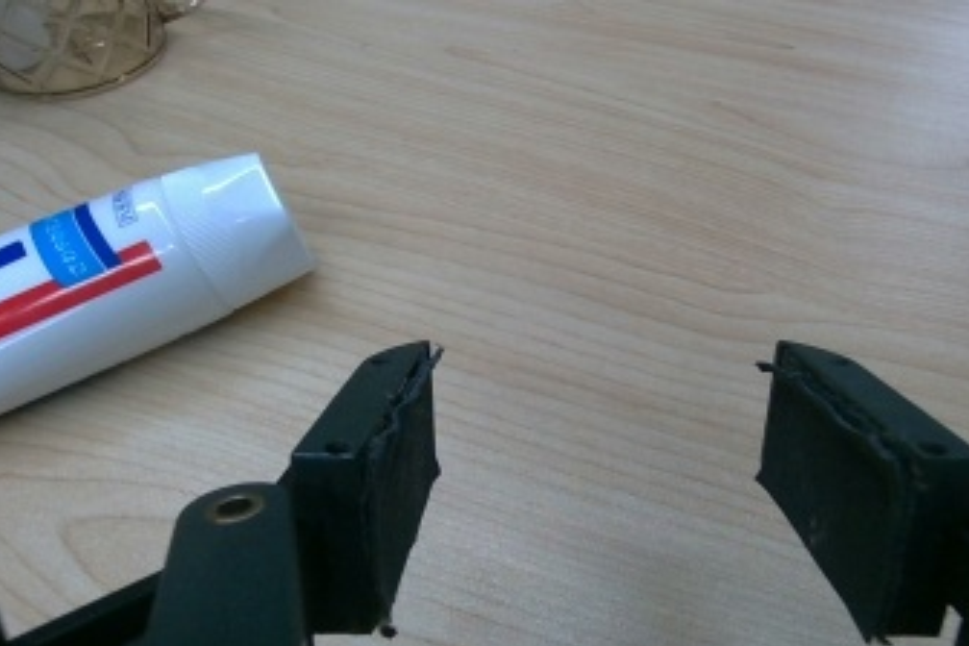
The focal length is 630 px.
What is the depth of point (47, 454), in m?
0.154
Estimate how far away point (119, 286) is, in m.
0.148
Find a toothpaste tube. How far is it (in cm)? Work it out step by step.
Position in the image: (87, 286)
Endpoints: (65, 210), (129, 359)
Span in pixels = √((129 − 65)² + (359 − 210)²) = 162 px
Real span ≈ 3.9 cm
Depth = focal length × real span ÷ span in pixels = 630 × 3.9 ÷ 162 = 15.2 cm
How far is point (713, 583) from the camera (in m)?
0.138
